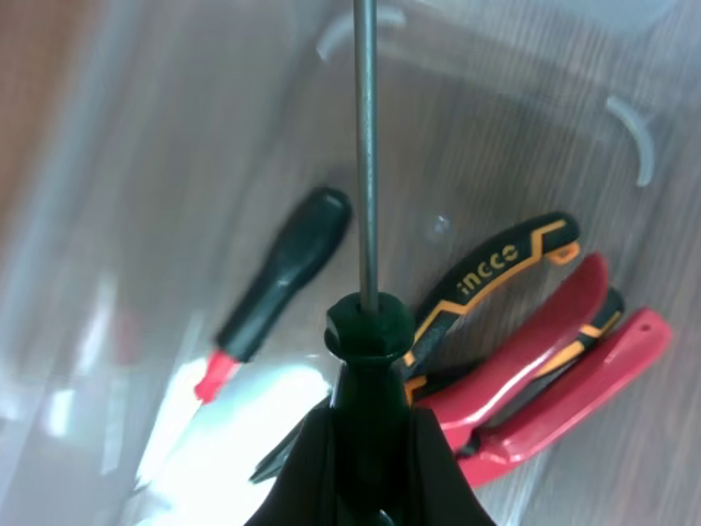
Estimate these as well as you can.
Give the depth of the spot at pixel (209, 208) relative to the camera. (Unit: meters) 0.200 m
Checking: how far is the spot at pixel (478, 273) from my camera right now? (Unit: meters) 0.165 m
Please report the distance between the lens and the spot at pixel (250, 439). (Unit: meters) 0.204 m
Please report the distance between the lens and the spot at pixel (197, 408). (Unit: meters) 0.205 m
